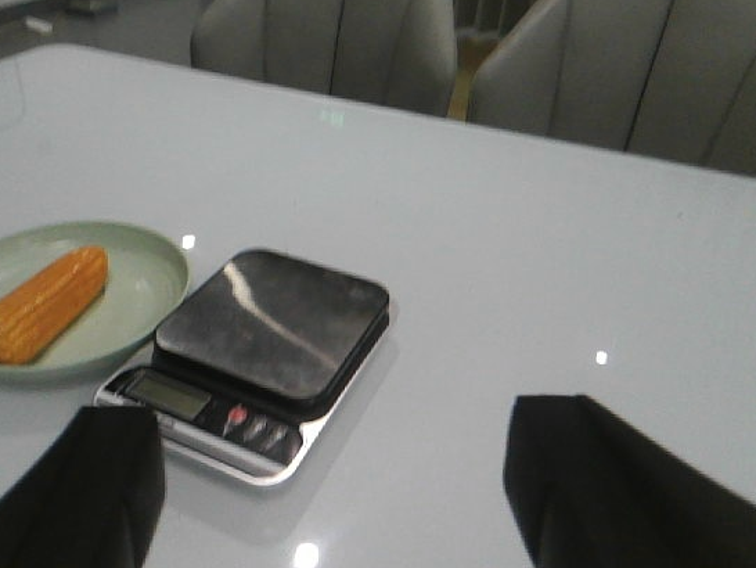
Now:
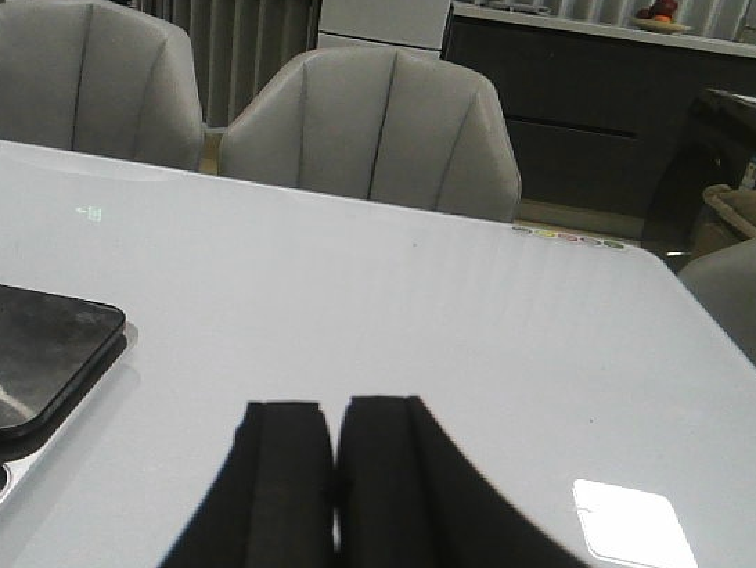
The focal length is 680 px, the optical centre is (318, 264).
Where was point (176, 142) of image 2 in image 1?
[428, 78]
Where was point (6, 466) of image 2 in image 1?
[301, 428]
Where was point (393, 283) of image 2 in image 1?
[653, 263]
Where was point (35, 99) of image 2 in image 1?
[300, 35]
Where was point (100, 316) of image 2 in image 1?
[369, 294]
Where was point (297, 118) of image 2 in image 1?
[557, 51]
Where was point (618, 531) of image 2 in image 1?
out of view
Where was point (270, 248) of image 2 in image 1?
[521, 214]
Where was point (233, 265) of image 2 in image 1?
[483, 233]
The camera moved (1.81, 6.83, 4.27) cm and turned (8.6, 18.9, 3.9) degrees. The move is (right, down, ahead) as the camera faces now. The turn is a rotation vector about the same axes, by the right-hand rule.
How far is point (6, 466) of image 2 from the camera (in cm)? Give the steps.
Same point in image 1: (301, 428)
Lens distortion: small
Corrected for the turn = (301, 428) rotated by (-8.6, -18.9, -3.9) degrees = (75, 566)
Shift in y = 566 − 466 = 100 px
Pixels from centre = 566 − 264 = 302 px
Depth = (focal length × move down − pixels from centre × move ahead) / shift = (680 × 6.83 − 302 × 4.27) / 100 = (4644.4 − 1289.54) / 100 = 3354.86 / 100 = 33.5 cm
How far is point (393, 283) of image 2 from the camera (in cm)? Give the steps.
Same point in image 1: (653, 263)
Lens distortion: small
Corrected for the turn = (653, 263) rotated by (-8.6, -18.9, -3.9) degrees = (409, 348)
Shift in y = 348 − 283 = 65 px
Pixels from centre = 348 − 264 = 84 px
Depth = (focal length × move down − pixels from centre × move ahead) / shift = (680 × 6.83 − 84 × 4.27) / 65 = (4644.4 − 358.68) / 65 = 4285.72 / 65 = 65.9 cm
